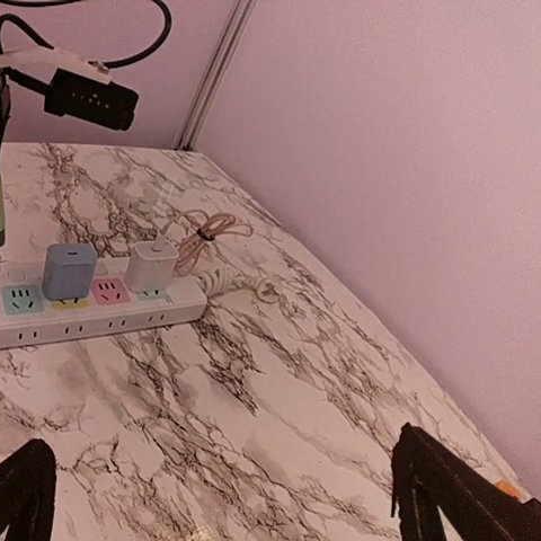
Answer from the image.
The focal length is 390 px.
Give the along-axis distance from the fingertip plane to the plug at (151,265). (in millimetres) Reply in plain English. Depth-wise, along the approach, the plug at (151,265) lies in front of the fingers by 261mm.
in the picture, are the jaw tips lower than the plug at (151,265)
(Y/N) Y.
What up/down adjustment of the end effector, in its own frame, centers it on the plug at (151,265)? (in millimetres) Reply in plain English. The up/down offset of the plug at (151,265) from the tool axis, in the gripper's own frame, is 67mm down.
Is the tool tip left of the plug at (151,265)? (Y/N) N
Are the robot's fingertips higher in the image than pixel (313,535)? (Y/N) Y.
